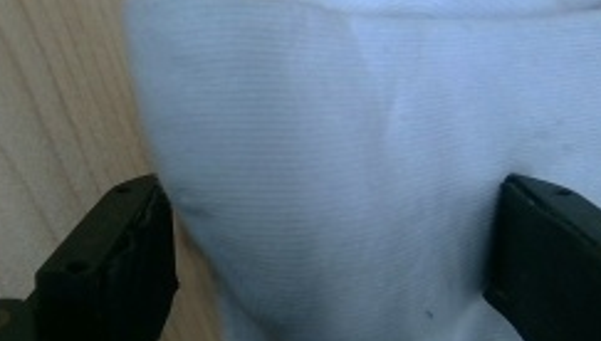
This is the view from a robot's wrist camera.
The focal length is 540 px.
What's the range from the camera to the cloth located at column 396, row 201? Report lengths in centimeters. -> 8.3 centimeters
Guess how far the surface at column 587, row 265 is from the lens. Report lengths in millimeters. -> 72 millimeters
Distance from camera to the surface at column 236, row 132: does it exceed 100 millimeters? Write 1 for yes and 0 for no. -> 0
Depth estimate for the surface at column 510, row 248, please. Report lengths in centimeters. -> 8.8 centimeters
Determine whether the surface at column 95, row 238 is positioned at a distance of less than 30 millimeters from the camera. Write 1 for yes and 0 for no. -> 0
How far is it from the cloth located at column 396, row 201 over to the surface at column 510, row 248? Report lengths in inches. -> 0.9 inches
